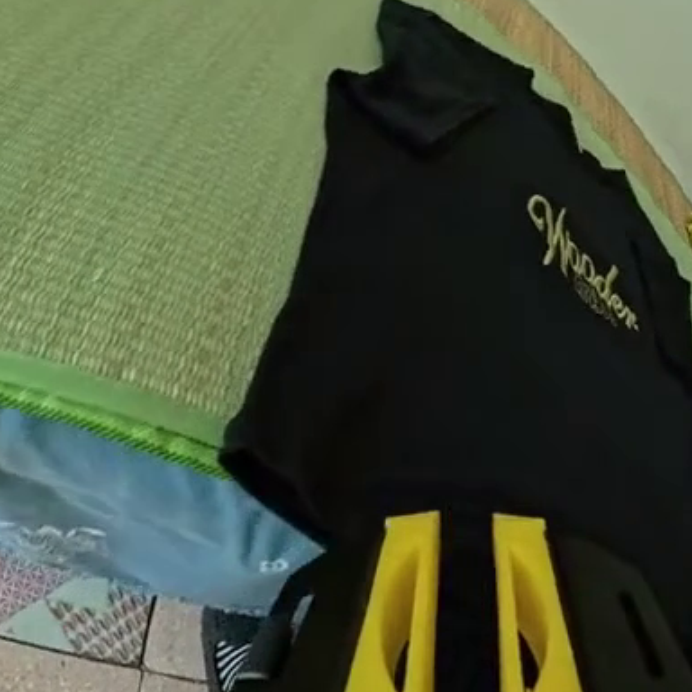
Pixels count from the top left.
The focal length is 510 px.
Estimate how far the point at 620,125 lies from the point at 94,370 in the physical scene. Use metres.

1.031

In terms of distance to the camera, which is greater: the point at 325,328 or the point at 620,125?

point at 620,125

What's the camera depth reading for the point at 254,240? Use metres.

0.299

